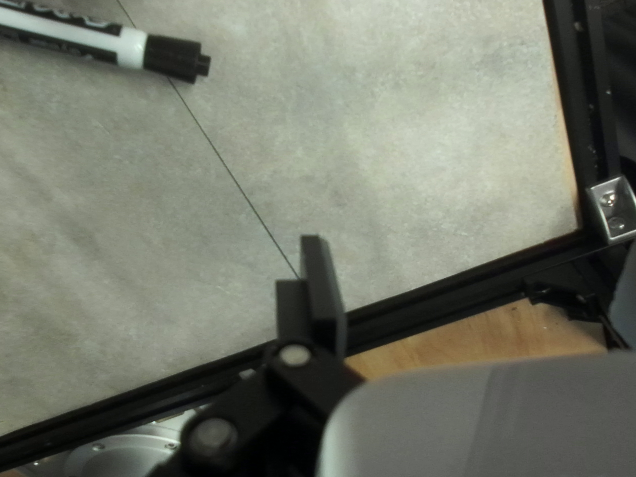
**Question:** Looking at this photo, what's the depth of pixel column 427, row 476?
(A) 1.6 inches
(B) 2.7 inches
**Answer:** B

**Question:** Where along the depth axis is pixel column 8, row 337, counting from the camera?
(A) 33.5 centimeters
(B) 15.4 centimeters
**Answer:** A

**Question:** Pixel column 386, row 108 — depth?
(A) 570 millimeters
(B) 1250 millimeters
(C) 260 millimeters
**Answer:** C

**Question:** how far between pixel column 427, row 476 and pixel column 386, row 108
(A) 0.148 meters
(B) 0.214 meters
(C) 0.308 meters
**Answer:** B

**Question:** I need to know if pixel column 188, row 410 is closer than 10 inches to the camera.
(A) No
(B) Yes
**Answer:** A

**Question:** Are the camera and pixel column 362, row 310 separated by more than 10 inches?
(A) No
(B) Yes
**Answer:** B

